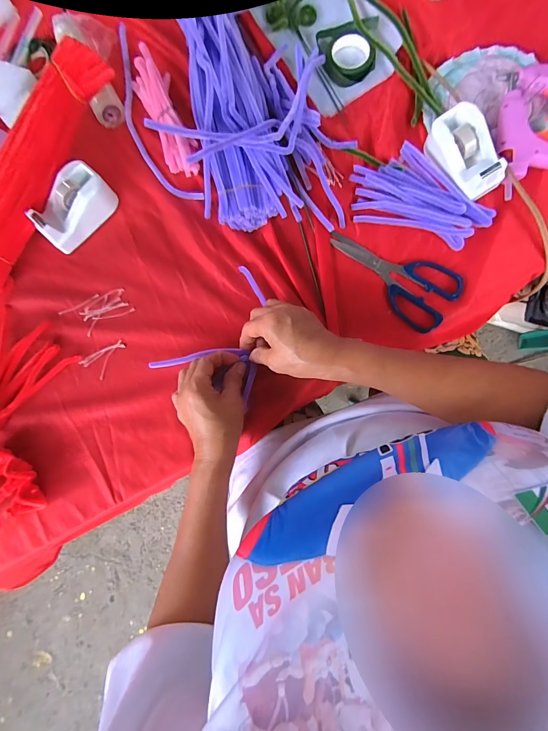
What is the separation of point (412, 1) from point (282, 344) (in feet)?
1.69

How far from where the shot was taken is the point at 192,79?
0.38 metres

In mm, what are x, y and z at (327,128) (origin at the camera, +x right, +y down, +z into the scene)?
(70, -310, 422)

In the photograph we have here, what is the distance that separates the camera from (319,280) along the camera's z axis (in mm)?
412

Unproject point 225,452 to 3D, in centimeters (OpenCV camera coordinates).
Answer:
(-5.0, 9.0, 33.4)

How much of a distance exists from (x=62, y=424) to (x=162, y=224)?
28.9 centimetres

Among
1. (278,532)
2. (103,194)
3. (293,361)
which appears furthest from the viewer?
(103,194)

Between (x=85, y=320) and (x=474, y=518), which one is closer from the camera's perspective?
(x=474, y=518)

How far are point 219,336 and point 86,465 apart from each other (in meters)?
0.23

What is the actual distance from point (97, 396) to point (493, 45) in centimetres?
70.7

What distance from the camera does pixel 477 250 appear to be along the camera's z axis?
404 millimetres

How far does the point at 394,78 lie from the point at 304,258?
26.8cm

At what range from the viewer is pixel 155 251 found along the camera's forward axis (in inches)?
16.84

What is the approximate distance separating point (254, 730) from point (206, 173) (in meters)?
0.47

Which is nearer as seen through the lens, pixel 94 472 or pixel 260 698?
pixel 260 698

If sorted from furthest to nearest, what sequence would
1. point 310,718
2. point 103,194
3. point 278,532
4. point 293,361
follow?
point 103,194 → point 293,361 → point 278,532 → point 310,718

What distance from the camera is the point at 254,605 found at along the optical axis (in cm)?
18.4

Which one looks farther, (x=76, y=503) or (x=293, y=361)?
(x=76, y=503)

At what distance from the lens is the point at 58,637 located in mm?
971

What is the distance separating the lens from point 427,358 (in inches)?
11.61

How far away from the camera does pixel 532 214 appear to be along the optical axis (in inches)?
15.47

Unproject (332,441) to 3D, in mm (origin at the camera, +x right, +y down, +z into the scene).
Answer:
(63, 83, 351)

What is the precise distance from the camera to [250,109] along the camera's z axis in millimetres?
387
